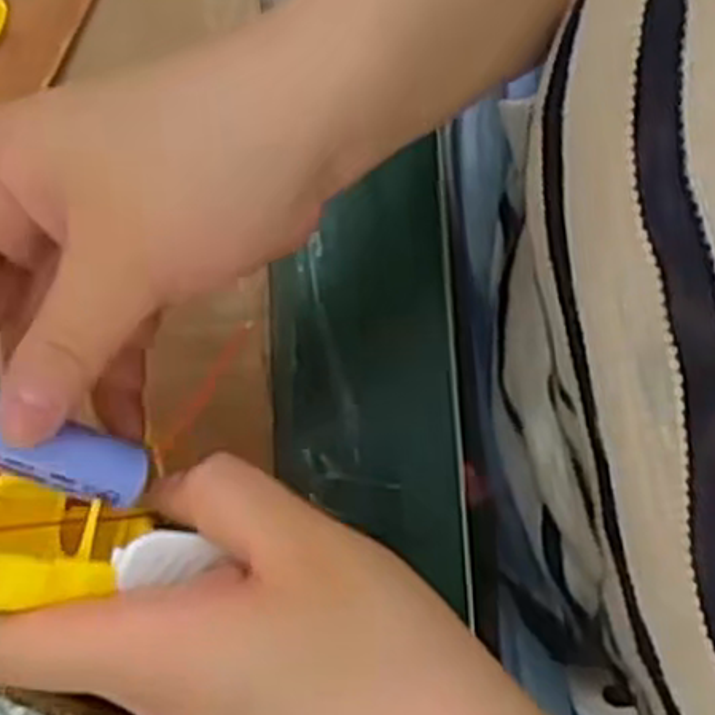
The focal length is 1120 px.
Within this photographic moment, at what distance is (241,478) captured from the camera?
289 mm

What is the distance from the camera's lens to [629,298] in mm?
264

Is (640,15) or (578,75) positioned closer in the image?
(640,15)

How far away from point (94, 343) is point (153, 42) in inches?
7.89

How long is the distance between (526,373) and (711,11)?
0.25m

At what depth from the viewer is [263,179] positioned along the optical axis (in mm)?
270

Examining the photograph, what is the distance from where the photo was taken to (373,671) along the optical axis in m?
0.28

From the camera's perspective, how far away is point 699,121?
0.23 metres

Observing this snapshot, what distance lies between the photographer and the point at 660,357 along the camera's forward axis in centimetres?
25.9

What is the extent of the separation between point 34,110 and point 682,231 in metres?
0.15

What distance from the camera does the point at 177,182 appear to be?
10.34 inches

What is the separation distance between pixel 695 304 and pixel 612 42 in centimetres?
6.5

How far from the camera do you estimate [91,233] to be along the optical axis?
260 mm

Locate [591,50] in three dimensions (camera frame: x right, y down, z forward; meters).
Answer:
(0.057, -0.075, 0.273)

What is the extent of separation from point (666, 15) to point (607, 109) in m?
0.03

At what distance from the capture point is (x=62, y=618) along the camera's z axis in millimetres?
273

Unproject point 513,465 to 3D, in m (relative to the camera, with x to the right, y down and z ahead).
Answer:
(0.066, 0.045, 0.491)

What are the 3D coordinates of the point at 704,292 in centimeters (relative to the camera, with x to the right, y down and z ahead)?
(7.4, -1.4, 24.5)

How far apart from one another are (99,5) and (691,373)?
0.28 m

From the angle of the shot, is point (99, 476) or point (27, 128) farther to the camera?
point (99, 476)

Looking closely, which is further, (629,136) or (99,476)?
(99,476)
